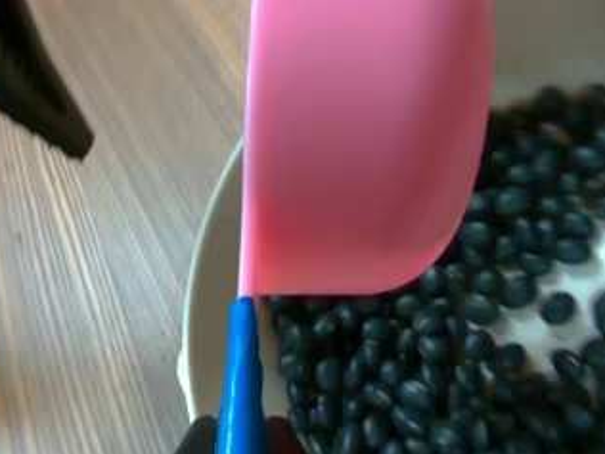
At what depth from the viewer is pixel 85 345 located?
1.136 feet

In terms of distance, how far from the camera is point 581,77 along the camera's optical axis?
183 millimetres

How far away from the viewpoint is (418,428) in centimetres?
17.7

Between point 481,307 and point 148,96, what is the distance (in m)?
0.252

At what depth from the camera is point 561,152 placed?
184 millimetres

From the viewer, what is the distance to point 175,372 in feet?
1.007

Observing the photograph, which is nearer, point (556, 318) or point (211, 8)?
point (556, 318)

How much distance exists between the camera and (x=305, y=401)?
0.614 feet

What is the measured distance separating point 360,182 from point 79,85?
36.3 cm

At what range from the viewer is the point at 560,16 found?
0.568 feet

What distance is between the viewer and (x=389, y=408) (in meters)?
0.181

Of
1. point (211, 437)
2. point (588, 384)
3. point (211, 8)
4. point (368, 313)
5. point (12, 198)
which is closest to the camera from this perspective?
point (211, 437)

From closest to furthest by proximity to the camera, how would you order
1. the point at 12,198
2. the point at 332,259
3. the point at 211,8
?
1. the point at 332,259
2. the point at 211,8
3. the point at 12,198

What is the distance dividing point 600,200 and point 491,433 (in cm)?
7.0

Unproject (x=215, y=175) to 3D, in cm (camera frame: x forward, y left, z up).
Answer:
(32.3, 4.6, 2.7)

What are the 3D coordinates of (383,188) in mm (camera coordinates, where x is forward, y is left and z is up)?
(99, -12, 6)

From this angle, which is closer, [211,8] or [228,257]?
[228,257]

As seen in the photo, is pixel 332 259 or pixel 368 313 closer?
pixel 332 259

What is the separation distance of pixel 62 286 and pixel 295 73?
319mm

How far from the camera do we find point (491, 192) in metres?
0.190

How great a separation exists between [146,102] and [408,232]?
0.969ft

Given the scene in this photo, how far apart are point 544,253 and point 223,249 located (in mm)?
94

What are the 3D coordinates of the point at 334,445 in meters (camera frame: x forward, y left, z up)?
(0.180, -0.009, -0.062)
